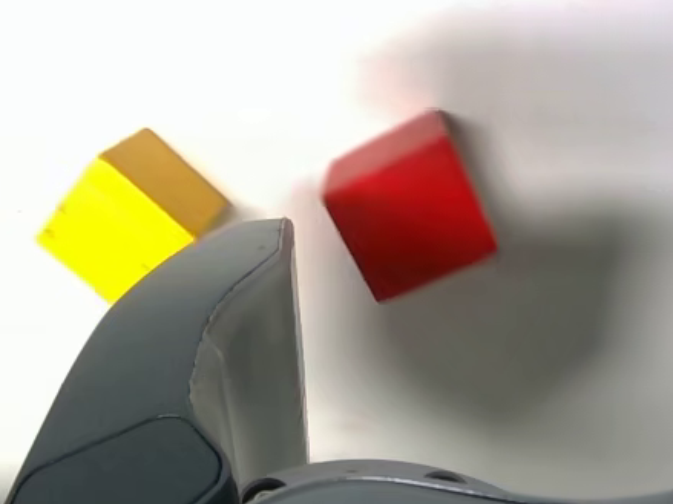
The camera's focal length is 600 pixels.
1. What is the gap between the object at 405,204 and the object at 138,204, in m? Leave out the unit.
0.04
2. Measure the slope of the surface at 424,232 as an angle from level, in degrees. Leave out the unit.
3
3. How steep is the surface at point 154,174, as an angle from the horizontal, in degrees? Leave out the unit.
89
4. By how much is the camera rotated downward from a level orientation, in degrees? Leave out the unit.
67
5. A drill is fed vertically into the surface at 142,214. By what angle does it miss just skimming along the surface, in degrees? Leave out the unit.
87
